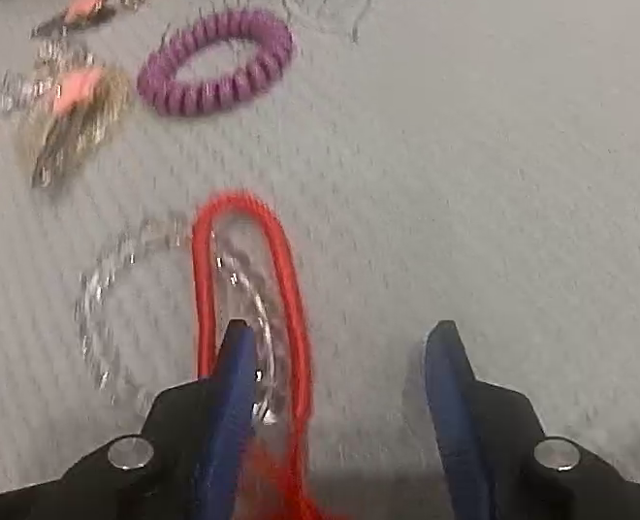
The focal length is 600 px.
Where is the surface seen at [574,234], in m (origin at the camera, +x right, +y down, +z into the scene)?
(0.063, -0.005, 0.140)

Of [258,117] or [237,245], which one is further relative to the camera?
[258,117]

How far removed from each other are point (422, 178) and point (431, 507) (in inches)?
3.34

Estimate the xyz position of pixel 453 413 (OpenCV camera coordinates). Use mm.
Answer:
(22, 26, 97)

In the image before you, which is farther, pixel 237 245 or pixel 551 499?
pixel 237 245

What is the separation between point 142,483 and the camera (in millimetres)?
74

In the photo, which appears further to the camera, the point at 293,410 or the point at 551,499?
the point at 293,410

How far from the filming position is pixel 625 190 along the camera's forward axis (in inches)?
5.65

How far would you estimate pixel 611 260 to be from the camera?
134mm

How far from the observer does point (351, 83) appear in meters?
0.183

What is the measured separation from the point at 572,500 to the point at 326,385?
7.0 cm

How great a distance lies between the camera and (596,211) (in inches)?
5.58

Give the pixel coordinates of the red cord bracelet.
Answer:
[294, 284]

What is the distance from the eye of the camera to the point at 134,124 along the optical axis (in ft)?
0.647

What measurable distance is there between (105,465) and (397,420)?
0.067 metres

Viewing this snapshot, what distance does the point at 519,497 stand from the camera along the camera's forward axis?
0.074 m

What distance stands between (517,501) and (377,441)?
52 mm

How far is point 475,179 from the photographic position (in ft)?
0.502
